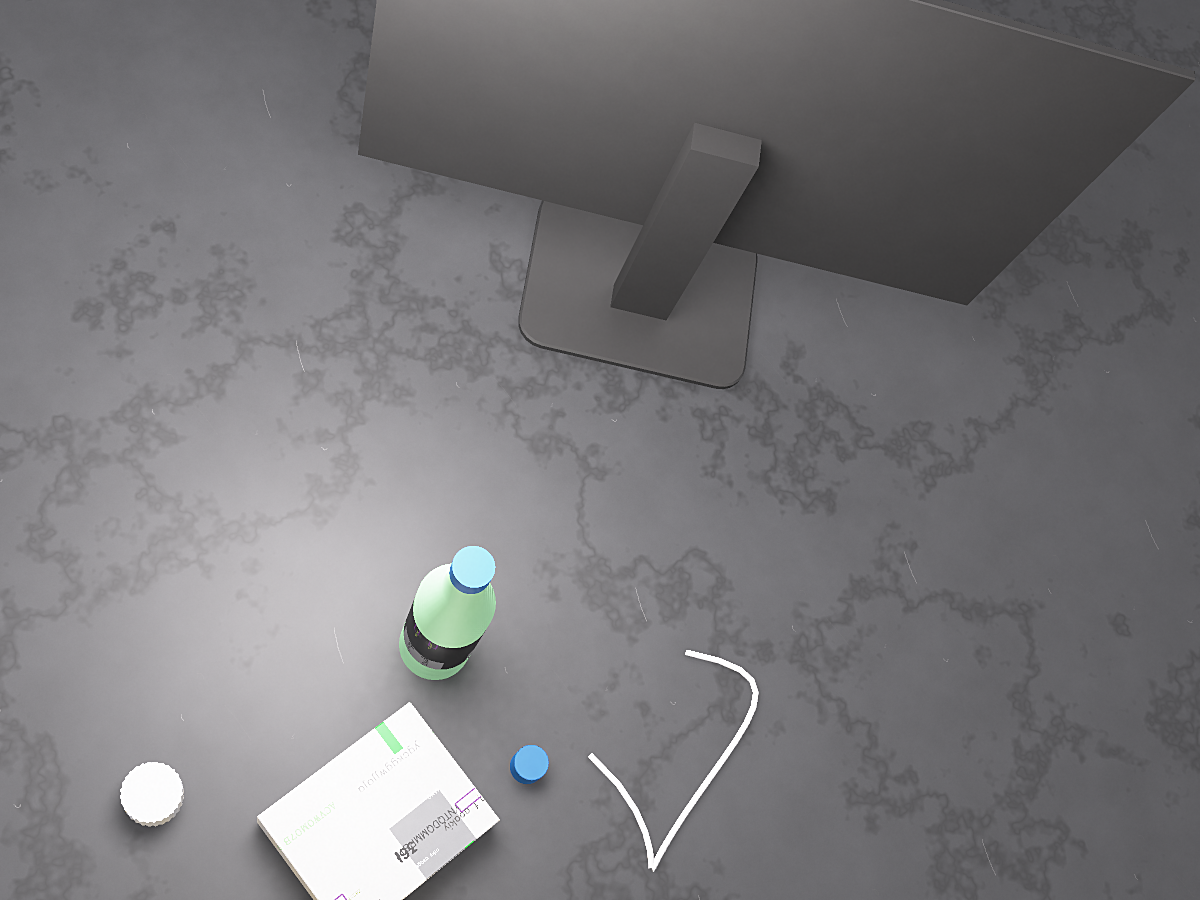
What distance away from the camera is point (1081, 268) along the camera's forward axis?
4.885ft

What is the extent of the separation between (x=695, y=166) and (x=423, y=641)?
424 mm

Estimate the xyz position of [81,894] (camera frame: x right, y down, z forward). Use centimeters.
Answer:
(-38.8, 33.3, 106.4)

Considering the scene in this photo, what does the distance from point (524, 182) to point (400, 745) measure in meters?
0.48

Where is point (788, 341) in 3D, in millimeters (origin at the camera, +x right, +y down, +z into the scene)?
(183, -105, 1376)

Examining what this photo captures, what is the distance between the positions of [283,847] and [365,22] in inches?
31.19

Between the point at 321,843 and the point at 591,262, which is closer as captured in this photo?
the point at 321,843

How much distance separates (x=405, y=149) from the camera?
1191mm

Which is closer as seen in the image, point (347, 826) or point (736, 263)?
point (347, 826)

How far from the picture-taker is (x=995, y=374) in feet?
4.65

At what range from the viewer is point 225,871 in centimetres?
109.2

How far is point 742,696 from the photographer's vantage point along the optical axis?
48.66 inches

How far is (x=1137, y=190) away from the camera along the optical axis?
1.54 metres

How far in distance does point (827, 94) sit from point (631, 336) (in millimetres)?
349

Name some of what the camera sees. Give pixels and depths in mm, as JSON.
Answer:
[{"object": "cylinder", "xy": [529, 764], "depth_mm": 1150}]

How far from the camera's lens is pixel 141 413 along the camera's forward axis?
120.7 cm

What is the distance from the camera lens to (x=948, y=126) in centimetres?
106.3

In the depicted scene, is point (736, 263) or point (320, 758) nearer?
point (320, 758)
